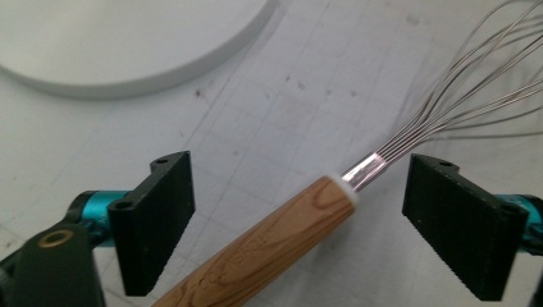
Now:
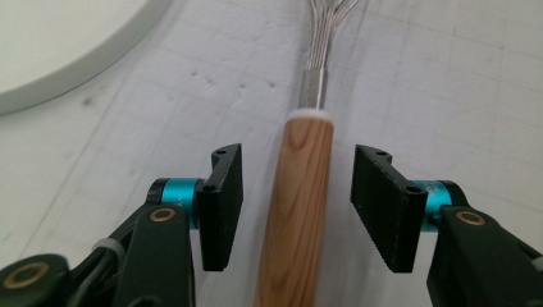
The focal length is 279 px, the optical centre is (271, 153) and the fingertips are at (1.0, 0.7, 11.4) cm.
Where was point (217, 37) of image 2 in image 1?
[306, 51]
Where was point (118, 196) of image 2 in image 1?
[223, 172]
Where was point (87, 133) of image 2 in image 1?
[198, 118]
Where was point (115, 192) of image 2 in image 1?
[221, 168]
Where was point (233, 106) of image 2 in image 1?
[321, 108]
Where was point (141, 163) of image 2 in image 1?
[243, 146]
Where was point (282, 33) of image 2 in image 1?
[361, 53]
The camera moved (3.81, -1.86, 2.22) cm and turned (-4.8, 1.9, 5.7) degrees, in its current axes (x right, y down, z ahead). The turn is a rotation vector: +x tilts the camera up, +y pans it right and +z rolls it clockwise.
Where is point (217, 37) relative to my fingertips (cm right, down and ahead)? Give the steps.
Match in image 1: (306, 51)
Lens distortion: small
Corrected for the turn = (306, 51) rotated by (4.8, -1.9, -5.7) degrees = (286, 21)
Parallax in x = 286 − 217 = 69 px
Pixels from centre = 286 − 271 = 15 px
Depth = (focal length × move right − pixels from centre × move ahead) ÷ parallax = (279 × 3.81 − 15 × 2.22) ÷ 69 = (1062.99 − 33.3) ÷ 69 = 1029.69 ÷ 69 = 14.9 cm
Right of the camera = (x − centre x) × depth ÷ focal length = (217 − 271) × 14.9 ÷ 279 = -2.9 cm
Down from the camera = (y − centre y) × depth ÷ focal length = (37 − 153) × 14.9 ÷ 279 = -6.2 cm
From the fingertips = (right, down, depth) − fingertips = (-2.9, -6.2, 14.9) − (1.0, 0.7, 11.4) = (-3.9, -6.9, 3.5) cm
Between the fingers? no
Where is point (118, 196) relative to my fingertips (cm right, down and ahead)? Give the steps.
Match in image 1: (223, 172)
Lens distortion: small
Corrected for the turn = (223, 172) rotated by (4.8, -1.9, -5.7) degrees = (215, 154)
Parallax in x = 215 − 118 = 97 px
Pixels from centre = 215 − 271 = -56 px
Depth = (focal length × move right − pixels from centre × move ahead) ÷ parallax = (279 × 3.81 − (-56) × 2.22) ÷ 97 = (1062.99 − (-124.32)) ÷ 97 = 1187.31 ÷ 97 = 12.2 cm
Right of the camera = (x − centre x) × depth ÷ focal length = (118 − 271) × 12.2 ÷ 279 = -6.7 cm
Down from the camera = (y − centre y) × depth ÷ focal length = (196 − 153) × 12.2 ÷ 279 = 1.9 cm
From the fingertips = (right, down, depth) − fingertips = (-6.7, 1.9, 12.2) − (1.0, 0.7, 11.4) = (-7.7, 1.2, 0.8) cm
Between the fingers? no
